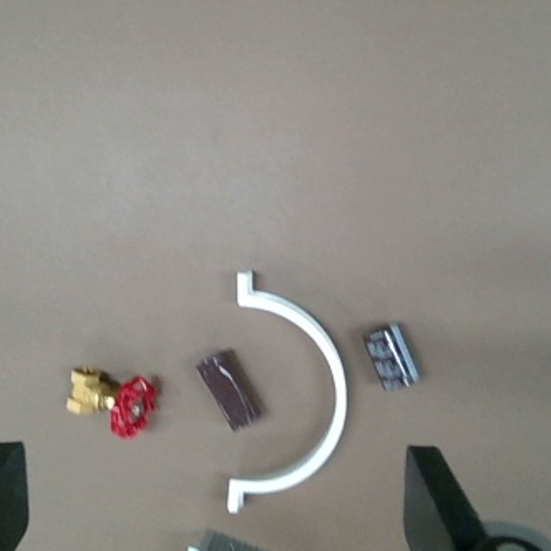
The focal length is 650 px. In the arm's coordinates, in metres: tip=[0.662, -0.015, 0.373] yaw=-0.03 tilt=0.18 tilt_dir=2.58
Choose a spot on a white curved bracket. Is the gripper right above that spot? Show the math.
White curved bracket: at (248, 297)
Going straight down, the gripper lands at: (316, 313)
Gap right in the picture ≈ -0.053 m
Gap up in the picture ≈ 0.015 m
Picture right, in the arm's axes = (cos(yaw), sin(yaw)) = (cos(-0.03), sin(-0.03)) = (1.000, -0.030)
Picture up, in the arm's axes = (-sin(yaw), cos(yaw)) = (0.030, 1.000)
Move = gap right * picture right + gap up * picture up = -0.053 * (1.000, -0.030) + 0.015 * (0.030, 1.000) = (-0.053, 0.017) m
New position = tip + move = (0.662, -0.015) + (-0.053, 0.017) = (0.609, 0.002) m
Length of the move = sqrt((-0.053)^2 + 0.017^2) = 0.056 m
Lined up (within 0.02 m)? 0.056 >= 0.02, so no
